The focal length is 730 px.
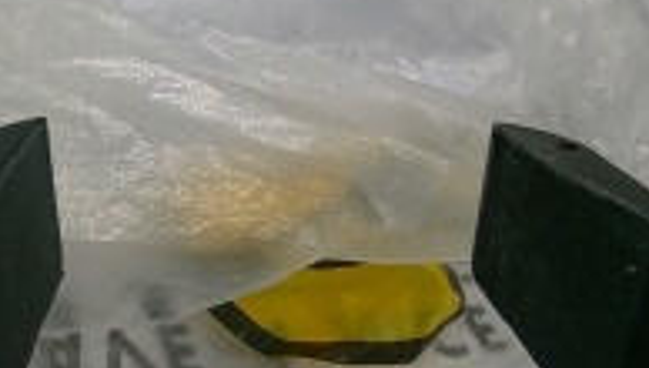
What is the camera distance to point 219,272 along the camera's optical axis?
0.133 metres

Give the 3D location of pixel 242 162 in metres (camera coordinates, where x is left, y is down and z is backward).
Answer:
(0.016, -0.004, -0.135)

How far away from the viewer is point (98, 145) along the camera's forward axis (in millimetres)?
127

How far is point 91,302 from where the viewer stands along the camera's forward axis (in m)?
0.122

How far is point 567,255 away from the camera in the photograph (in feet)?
0.306

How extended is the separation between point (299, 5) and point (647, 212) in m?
0.199

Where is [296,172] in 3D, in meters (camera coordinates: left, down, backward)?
(0.006, -0.002, -0.135)

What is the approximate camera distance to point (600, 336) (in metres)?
0.088

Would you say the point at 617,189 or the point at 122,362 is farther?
the point at 122,362

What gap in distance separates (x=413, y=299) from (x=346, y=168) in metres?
0.058

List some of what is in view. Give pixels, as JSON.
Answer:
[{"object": "plastic bag", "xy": [215, 41]}]

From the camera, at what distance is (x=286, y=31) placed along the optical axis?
25.8cm

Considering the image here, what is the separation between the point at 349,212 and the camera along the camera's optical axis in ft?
0.452

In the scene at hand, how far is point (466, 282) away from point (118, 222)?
4.99 inches

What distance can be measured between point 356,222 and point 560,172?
5.0cm

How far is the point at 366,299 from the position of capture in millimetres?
179
